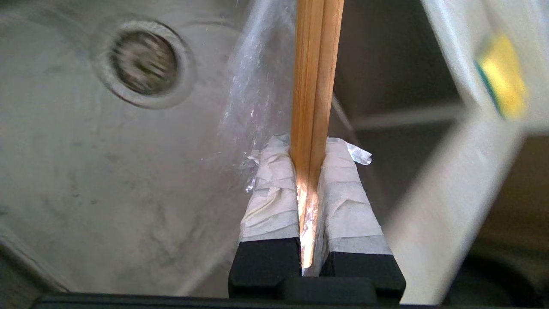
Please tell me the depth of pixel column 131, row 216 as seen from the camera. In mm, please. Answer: 345
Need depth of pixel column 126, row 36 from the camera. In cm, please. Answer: 34.5
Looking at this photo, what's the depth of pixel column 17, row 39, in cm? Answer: 29.2
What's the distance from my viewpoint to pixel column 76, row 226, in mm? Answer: 316
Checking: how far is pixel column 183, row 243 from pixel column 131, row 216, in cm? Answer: 7.6
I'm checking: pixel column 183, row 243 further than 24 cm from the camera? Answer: Yes
